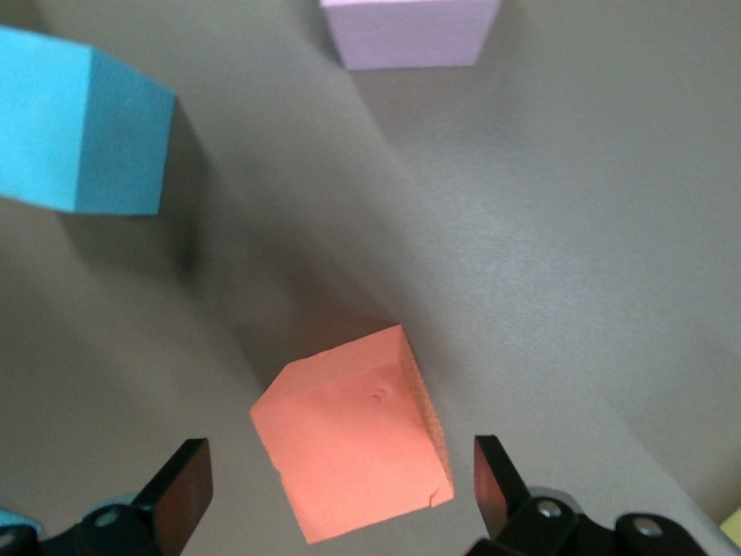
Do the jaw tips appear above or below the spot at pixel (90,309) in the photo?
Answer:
In the photo, the jaw tips are below the spot at pixel (90,309).
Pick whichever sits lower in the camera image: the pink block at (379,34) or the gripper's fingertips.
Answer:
The gripper's fingertips are lower in the camera image.
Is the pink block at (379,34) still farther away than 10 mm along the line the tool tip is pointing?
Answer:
Yes
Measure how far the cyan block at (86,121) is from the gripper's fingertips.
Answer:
5.8 in in a straight line.
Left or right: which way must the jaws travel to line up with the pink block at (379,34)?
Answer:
The answer is right.
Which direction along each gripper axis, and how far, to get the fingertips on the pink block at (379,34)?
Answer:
It's 0.5 in right, 6.0 in up and 0.9 in forward in the gripper's frame.
